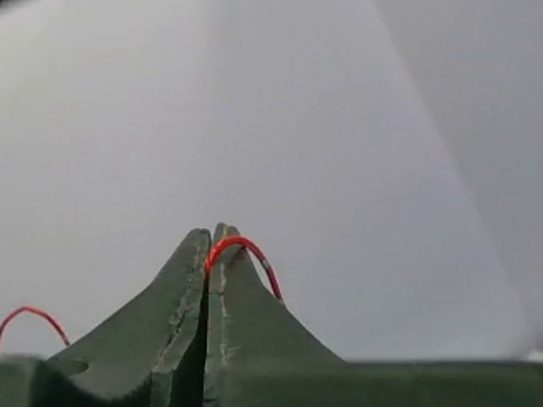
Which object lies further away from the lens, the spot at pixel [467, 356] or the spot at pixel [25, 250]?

the spot at pixel [467, 356]

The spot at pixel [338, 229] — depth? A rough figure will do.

around 1.04 m

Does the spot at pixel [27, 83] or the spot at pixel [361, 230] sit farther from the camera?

the spot at pixel [361, 230]

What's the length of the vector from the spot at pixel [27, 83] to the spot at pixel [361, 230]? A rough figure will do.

around 0.55 m

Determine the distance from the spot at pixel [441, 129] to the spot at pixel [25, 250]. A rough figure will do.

around 0.70 m

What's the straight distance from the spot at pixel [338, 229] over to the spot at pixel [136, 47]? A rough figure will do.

around 0.42 m

